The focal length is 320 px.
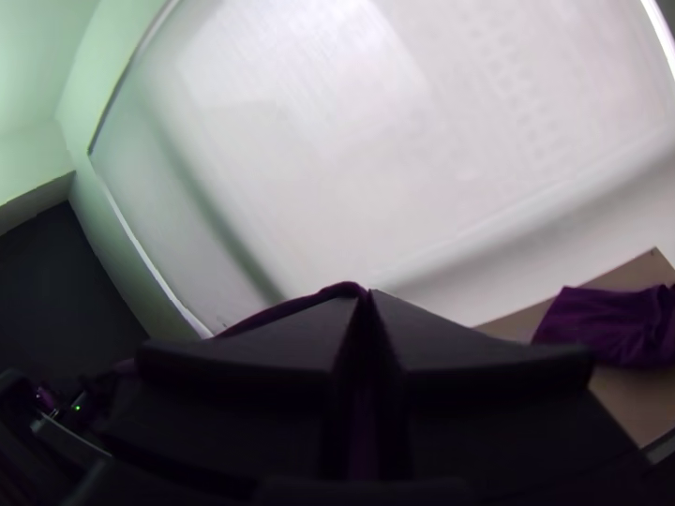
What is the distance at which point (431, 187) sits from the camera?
705 millimetres

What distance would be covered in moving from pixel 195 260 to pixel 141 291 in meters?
0.579

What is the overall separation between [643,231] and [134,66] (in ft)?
5.370

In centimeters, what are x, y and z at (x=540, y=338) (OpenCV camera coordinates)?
(39.0, 18.2, 52.7)

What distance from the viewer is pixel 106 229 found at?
1293 millimetres

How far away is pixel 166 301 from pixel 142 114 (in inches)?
32.51

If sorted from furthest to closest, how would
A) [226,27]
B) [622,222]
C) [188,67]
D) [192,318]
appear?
[192,318] > [188,67] > [226,27] > [622,222]

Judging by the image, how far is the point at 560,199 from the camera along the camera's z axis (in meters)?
0.602

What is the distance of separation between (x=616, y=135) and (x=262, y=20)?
0.890m

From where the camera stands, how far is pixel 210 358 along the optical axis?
0.041 meters

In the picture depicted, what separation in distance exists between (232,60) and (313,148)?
334mm

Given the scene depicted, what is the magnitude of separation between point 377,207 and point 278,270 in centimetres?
39.0

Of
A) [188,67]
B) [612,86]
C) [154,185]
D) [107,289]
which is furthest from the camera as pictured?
[107,289]

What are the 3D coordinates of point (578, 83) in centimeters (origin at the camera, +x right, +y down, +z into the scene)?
(50.5, -34.4, 46.3)

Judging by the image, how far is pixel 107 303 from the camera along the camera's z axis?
1.495 meters

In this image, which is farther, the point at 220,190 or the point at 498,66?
the point at 220,190

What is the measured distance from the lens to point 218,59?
2.335 ft

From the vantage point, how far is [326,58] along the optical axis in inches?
24.84

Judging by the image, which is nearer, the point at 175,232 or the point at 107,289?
the point at 175,232

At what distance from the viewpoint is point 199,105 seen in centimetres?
80.4

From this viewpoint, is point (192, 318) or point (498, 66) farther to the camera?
point (192, 318)

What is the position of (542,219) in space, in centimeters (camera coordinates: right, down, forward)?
(47.7, -6.7, 64.2)

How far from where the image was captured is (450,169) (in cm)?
66.8
